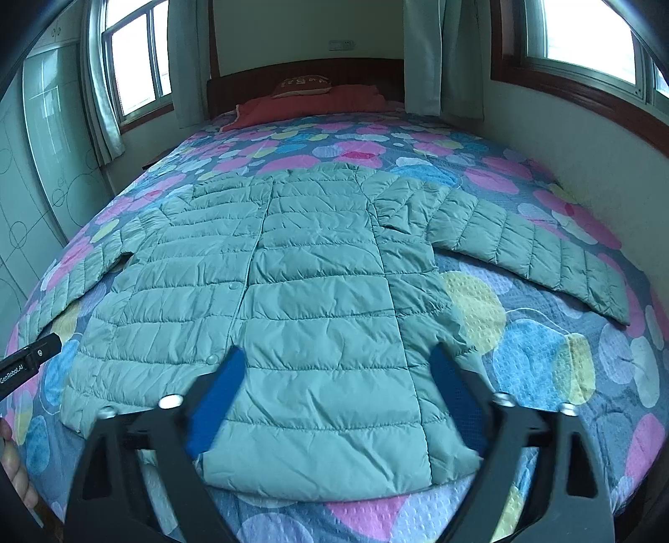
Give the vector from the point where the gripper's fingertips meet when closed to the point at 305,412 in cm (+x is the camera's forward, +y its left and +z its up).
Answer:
(3.6, 2.5, -5.8)

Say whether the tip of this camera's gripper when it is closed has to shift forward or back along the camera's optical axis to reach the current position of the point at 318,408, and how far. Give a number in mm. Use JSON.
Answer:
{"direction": "forward", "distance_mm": 40}

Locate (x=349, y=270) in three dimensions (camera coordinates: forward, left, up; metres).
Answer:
(0.272, -0.011, 0.010)

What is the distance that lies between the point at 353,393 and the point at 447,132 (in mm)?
1003

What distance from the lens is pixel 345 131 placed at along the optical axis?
80.3 centimetres

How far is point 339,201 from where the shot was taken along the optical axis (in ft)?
1.270

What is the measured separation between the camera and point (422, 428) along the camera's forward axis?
0.516 feet

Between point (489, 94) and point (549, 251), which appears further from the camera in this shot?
point (489, 94)

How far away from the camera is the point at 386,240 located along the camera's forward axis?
0.310m

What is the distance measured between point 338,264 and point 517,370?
0.713 feet

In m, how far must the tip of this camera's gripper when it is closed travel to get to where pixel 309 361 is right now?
0.081

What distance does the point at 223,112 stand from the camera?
4.740 feet

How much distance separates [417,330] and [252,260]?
20.0 cm

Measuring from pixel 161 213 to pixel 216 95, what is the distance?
1.640 metres

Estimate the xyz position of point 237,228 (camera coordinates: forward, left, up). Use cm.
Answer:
(35.0, 14.9, 7.6)

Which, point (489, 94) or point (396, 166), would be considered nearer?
point (396, 166)

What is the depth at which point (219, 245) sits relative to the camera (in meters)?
0.318

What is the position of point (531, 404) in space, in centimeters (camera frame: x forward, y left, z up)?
(16.3, -17.4, -11.3)

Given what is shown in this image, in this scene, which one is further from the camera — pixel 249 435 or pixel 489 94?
pixel 489 94

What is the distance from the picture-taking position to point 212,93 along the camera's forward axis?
1339mm

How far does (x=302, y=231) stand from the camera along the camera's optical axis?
0.327m

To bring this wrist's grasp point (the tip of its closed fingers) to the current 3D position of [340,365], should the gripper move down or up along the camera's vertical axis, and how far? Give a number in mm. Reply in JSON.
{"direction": "down", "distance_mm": 32}

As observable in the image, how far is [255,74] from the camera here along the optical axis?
4.272ft

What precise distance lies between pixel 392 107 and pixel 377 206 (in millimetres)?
1249

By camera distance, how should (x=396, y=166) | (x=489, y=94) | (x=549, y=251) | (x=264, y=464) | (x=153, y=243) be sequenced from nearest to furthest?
(x=264, y=464) → (x=549, y=251) → (x=153, y=243) → (x=396, y=166) → (x=489, y=94)

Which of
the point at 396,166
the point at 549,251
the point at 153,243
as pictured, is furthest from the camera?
the point at 396,166

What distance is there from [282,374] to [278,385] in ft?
0.036
